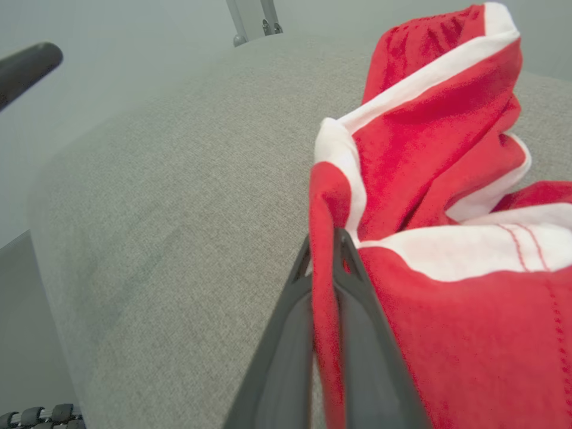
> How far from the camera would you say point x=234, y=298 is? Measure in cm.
19.5 cm.
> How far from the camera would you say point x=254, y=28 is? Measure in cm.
101.5 cm.
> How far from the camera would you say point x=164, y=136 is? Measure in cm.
35.8 cm.
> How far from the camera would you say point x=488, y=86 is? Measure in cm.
13.5 cm.
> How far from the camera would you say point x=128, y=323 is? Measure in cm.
21.9 cm.
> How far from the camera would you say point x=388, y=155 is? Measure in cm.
14.1 cm.
